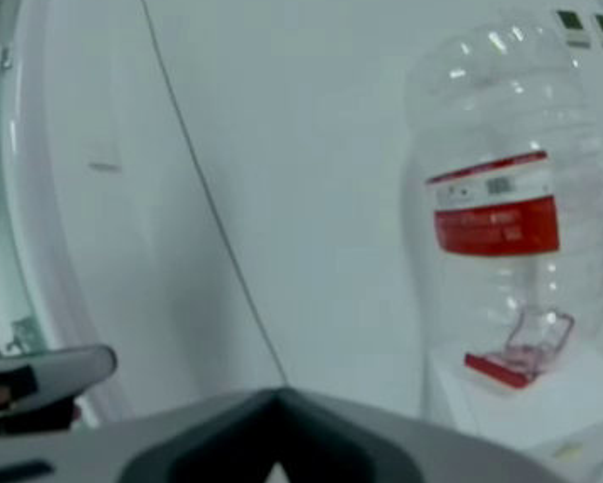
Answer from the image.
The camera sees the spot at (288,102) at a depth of 48 cm.
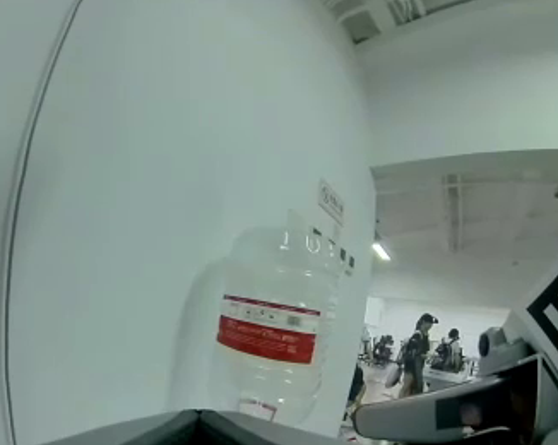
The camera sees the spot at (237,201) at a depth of 68 cm.
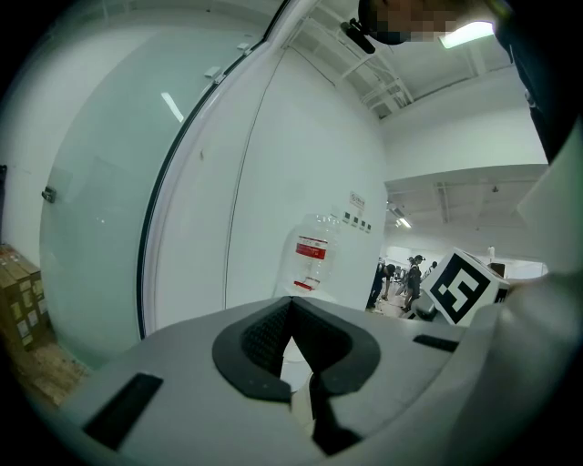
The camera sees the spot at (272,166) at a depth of 81 cm.
